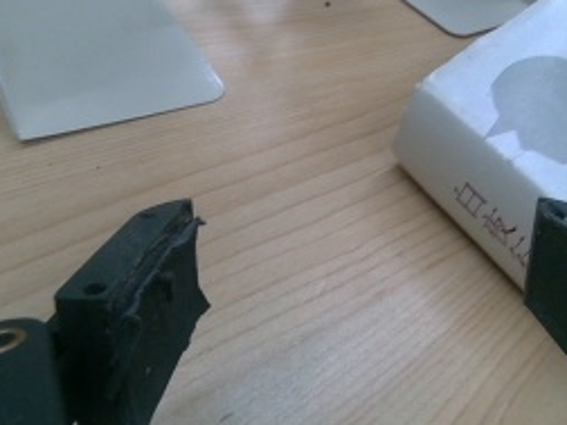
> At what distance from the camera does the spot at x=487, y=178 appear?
6.2 inches
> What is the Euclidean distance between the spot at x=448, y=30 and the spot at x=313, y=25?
3.2 inches
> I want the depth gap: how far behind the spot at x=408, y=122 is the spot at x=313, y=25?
3.4 inches
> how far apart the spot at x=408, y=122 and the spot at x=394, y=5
5.8 inches
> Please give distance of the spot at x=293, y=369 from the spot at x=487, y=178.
3.4 inches
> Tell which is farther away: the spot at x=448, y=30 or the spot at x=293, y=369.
The spot at x=448, y=30
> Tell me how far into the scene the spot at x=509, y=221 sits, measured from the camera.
6.1 inches
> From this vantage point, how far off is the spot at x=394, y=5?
11.4 inches
